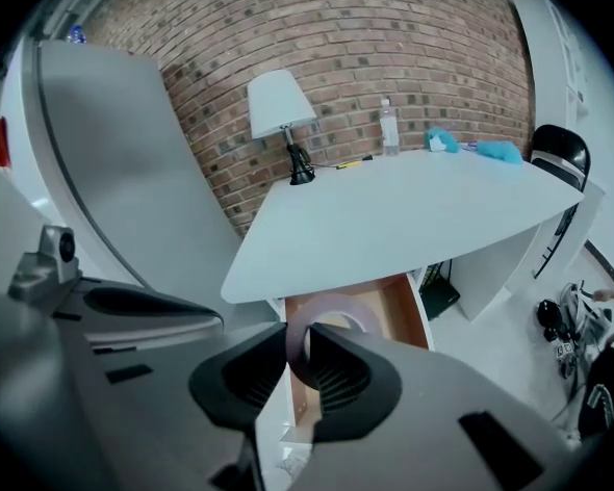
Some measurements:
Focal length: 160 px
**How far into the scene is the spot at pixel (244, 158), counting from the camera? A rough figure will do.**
24 in

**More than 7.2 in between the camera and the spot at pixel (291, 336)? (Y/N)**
N

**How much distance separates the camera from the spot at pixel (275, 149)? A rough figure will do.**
23 in

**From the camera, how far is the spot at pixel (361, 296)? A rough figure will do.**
16 in

